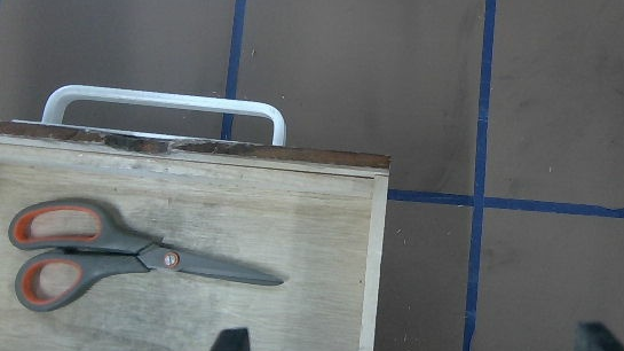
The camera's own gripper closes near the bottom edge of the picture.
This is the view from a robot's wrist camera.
Q1. the scissors less than 7.4 in from the end effector fingertips
A: Yes
B: No
A1. B

